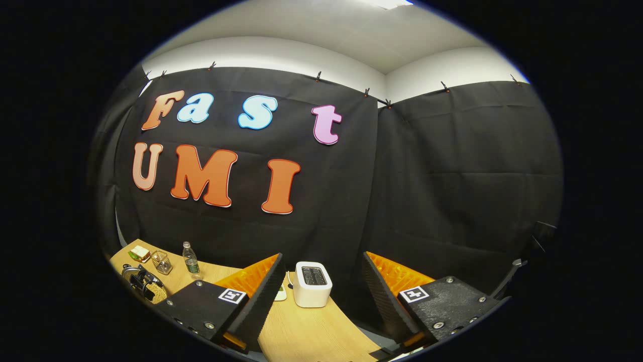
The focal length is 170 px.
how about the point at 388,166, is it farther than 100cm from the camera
No.
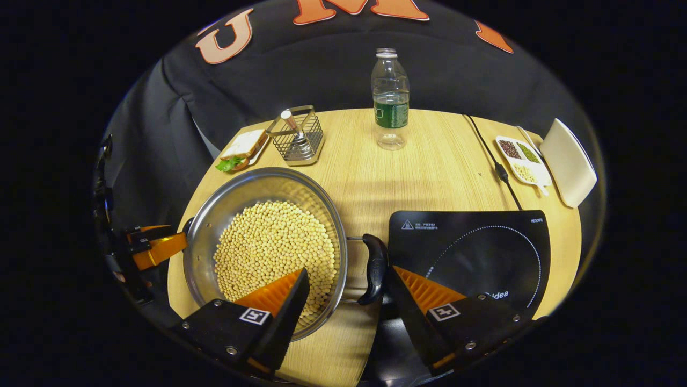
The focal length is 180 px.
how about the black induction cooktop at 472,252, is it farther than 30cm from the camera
No.
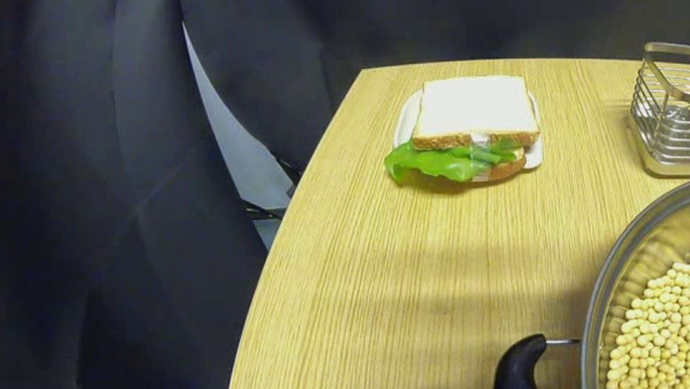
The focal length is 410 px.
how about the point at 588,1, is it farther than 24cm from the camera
Yes.
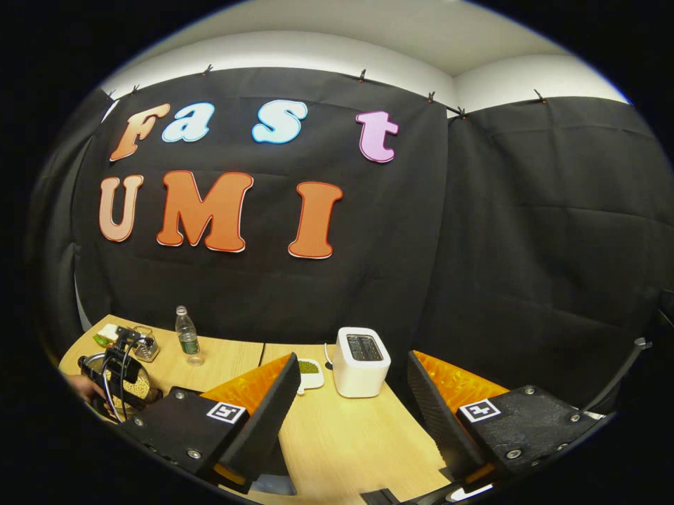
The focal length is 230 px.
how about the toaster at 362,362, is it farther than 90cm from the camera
No.
